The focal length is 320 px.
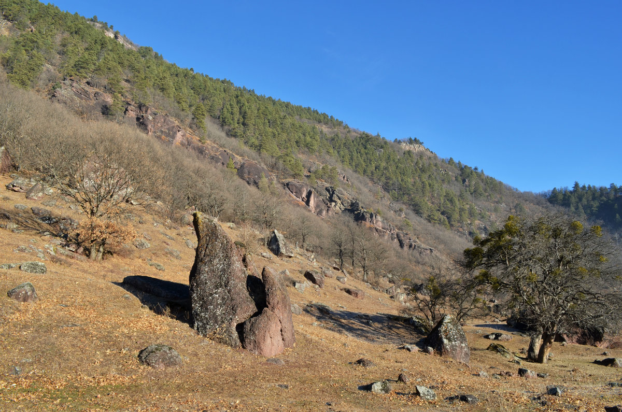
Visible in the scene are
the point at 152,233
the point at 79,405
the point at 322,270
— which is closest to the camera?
the point at 79,405

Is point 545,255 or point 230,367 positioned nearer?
point 230,367

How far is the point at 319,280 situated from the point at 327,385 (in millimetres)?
26980

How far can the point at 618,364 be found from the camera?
727 inches

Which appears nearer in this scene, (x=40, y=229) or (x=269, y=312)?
(x=269, y=312)

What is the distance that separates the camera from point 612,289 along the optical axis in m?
21.2

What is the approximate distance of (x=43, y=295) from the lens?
44.8ft

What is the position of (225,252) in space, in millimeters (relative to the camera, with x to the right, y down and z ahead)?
(-4012, 2182, 15031)

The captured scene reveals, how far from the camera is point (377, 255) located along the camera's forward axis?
62531 mm

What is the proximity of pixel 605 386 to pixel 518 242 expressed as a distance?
893 cm

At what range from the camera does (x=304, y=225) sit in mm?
68438

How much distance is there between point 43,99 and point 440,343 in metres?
76.1

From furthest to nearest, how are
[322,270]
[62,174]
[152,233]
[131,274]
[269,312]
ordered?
[322,270]
[152,233]
[62,174]
[131,274]
[269,312]

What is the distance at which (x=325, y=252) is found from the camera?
70.1 meters

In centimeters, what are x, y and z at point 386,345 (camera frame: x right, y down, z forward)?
(497, 913, 2105)

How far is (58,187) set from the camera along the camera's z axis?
24.9 metres

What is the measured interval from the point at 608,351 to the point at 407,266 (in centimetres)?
5569

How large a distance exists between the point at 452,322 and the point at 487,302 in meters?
10.5

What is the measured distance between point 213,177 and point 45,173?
131 ft

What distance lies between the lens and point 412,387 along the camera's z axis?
1158cm

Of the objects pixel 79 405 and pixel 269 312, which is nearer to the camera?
pixel 79 405

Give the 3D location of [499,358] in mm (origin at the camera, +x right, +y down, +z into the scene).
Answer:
(11442, 9286, 19516)

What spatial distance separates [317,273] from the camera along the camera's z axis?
39.7m
